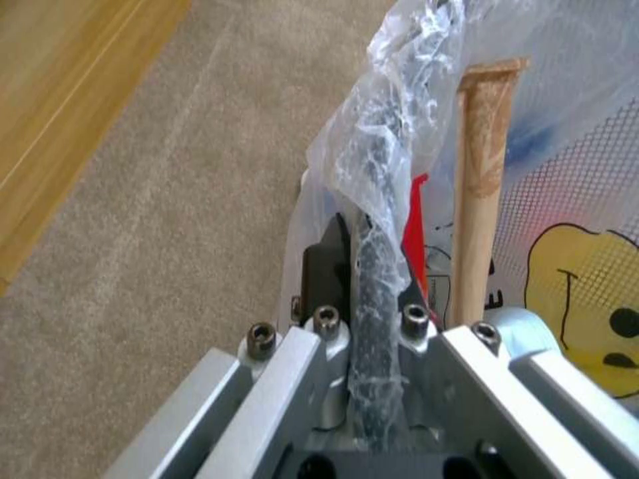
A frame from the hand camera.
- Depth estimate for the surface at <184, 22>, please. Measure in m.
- Around 0.672 m.
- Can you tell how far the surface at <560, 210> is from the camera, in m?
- Around 0.203 m.
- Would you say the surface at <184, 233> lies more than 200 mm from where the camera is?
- Yes.
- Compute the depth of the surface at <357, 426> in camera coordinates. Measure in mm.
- Around 98 mm.
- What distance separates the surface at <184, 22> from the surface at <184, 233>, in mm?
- Around 386 mm.
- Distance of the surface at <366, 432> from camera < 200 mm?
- Yes.
